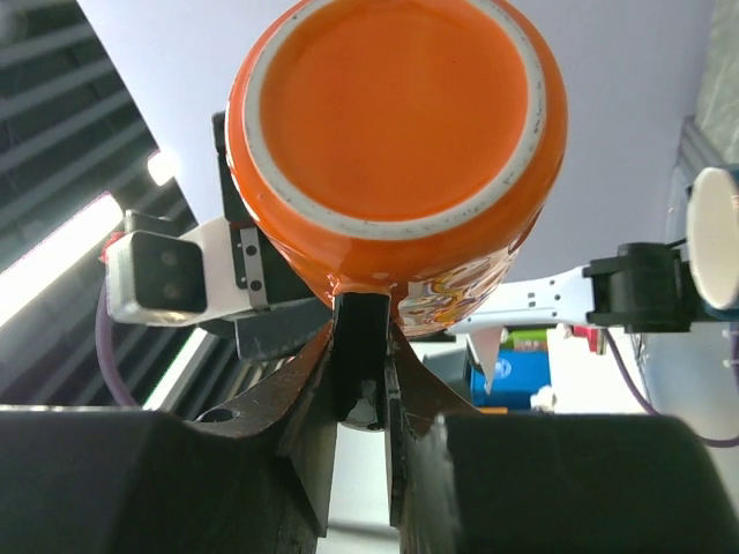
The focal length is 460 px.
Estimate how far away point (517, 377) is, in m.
2.925
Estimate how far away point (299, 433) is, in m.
0.072
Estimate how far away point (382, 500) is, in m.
2.847
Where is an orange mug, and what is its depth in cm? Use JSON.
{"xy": [396, 127], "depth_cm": 10.3}
